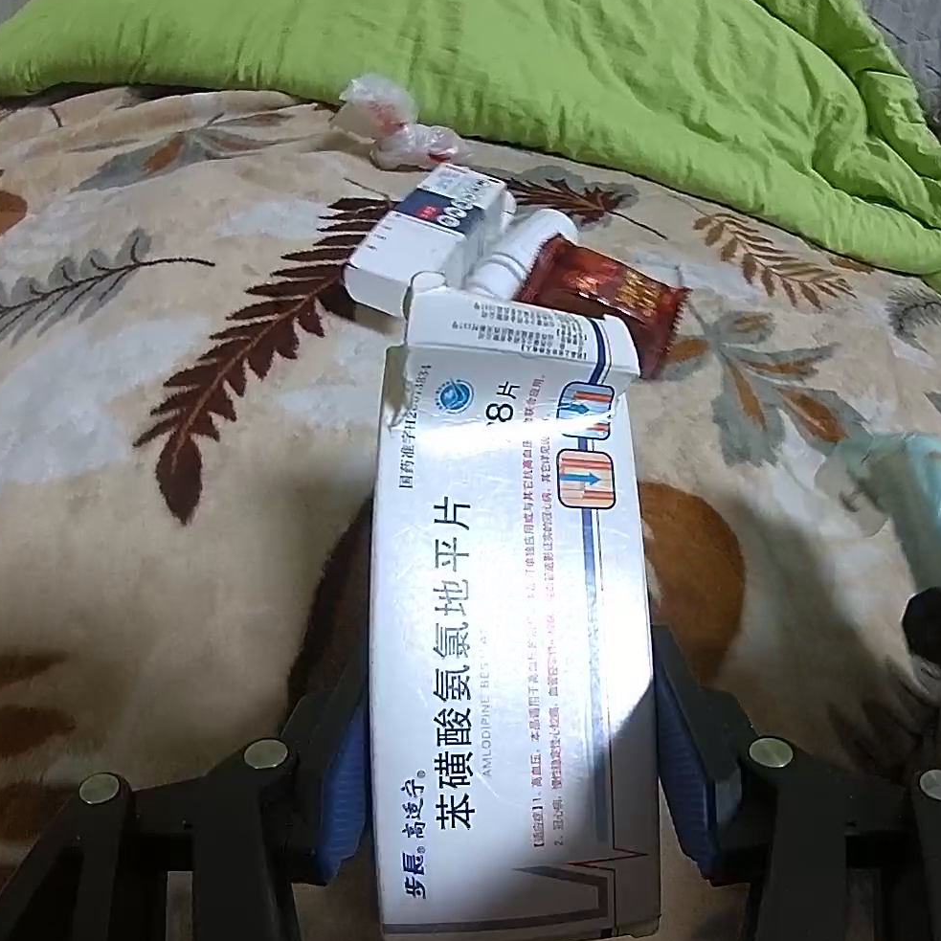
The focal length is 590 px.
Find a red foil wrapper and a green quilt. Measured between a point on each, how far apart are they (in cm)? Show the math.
Red foil wrapper: pixel (578, 280), depth ≈ 24.0 cm
Green quilt: pixel (647, 20), depth ≈ 43.8 cm
Gap across the image ≈ 38.7 cm
Depth gap = 43.8 − 24.0 = 19.8 cm
Distance = √(gap across the image² + depth gap²) = √(38.7² + 19.8²) = 43.5 cm
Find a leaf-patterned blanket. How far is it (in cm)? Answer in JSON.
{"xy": [68, 409], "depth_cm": 15.0}
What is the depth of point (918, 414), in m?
0.312
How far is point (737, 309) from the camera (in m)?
0.322
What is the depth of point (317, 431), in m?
0.178
